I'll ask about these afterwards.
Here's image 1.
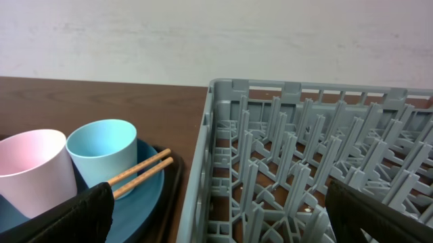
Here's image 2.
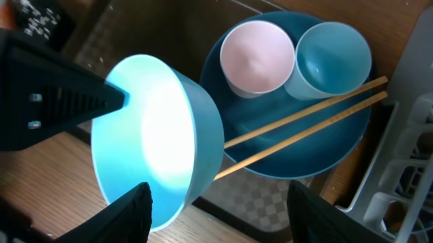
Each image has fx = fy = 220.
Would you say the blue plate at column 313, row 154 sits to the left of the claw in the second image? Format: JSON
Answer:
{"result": false}
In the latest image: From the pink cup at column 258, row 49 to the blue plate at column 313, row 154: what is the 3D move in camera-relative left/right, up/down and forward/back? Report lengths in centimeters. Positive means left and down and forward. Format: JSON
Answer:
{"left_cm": -7.3, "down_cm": 12.8, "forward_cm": 1.6}
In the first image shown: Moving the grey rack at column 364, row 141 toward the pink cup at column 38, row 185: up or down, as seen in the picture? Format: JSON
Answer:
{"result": "down"}
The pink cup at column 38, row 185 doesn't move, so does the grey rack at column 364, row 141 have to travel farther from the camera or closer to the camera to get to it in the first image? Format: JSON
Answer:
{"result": "closer"}
